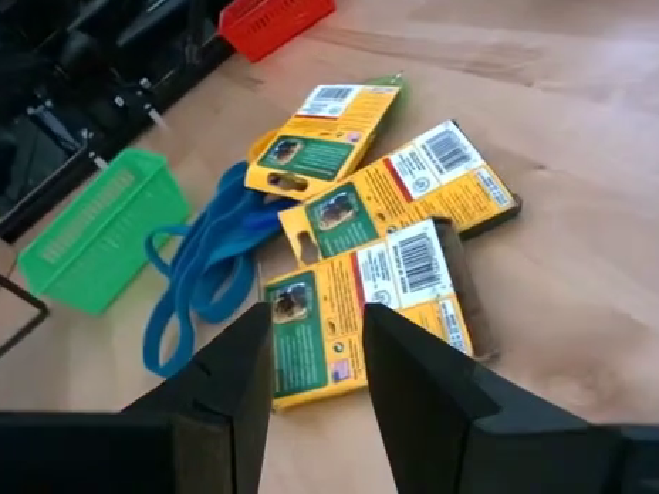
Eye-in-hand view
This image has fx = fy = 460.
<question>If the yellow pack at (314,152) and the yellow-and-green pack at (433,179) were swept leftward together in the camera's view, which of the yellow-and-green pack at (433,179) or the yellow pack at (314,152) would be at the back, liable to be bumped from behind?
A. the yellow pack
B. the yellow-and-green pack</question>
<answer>B. the yellow-and-green pack</answer>
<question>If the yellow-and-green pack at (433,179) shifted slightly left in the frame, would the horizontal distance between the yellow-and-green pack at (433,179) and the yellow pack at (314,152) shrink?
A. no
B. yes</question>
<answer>B. yes</answer>
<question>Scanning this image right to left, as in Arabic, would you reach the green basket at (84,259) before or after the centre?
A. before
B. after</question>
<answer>B. after</answer>
